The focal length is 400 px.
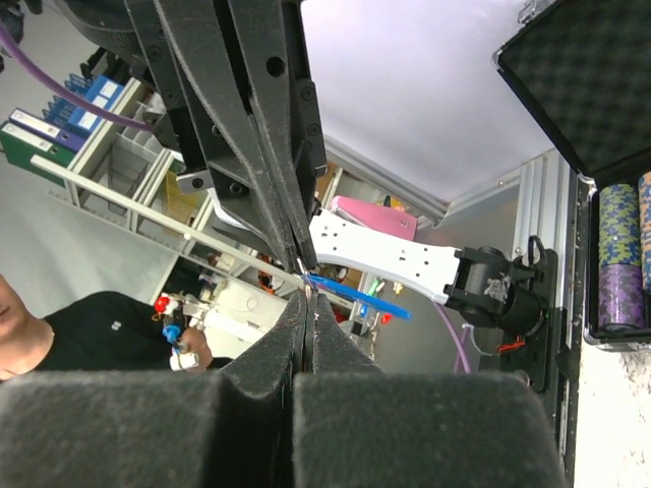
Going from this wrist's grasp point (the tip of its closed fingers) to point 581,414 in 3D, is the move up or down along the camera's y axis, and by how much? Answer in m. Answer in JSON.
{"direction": "down", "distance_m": 0.165}

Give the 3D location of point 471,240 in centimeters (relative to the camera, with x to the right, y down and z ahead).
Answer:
(26.6, -1.1, 74.1)

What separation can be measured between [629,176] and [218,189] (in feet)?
1.607

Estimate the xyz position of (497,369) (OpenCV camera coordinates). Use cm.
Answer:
(23.6, 17.2, 55.2)

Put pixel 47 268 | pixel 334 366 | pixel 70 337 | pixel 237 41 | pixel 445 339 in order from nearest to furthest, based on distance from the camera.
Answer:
1. pixel 334 366
2. pixel 237 41
3. pixel 445 339
4. pixel 70 337
5. pixel 47 268

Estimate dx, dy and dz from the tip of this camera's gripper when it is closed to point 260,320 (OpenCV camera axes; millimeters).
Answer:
(-406, 437, 2294)

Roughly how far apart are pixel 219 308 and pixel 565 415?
7.226 feet

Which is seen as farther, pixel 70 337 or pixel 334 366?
pixel 70 337

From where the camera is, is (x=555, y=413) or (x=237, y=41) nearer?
(x=237, y=41)

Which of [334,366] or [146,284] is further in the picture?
[146,284]

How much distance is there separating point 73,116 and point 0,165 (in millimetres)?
692

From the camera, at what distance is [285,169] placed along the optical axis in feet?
0.496

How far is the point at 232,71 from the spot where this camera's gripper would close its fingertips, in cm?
9.5

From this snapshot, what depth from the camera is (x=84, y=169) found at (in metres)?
1.867

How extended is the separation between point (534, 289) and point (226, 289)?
6.901 ft

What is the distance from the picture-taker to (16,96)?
2248 mm

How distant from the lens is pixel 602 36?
1.362 ft

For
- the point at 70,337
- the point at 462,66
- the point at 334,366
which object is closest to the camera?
the point at 334,366

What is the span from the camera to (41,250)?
7.406ft

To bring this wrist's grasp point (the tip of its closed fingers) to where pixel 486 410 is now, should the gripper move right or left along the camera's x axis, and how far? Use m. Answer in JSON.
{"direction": "right", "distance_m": 0.019}

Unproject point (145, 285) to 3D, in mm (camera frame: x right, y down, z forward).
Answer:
(-1130, 242, 2465)

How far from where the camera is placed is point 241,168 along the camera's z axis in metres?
0.179

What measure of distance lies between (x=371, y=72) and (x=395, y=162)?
21.0cm

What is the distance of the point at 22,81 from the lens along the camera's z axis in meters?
2.264

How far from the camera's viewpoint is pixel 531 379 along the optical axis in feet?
1.621

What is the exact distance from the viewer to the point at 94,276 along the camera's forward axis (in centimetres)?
235.2

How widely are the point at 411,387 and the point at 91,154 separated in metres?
2.191
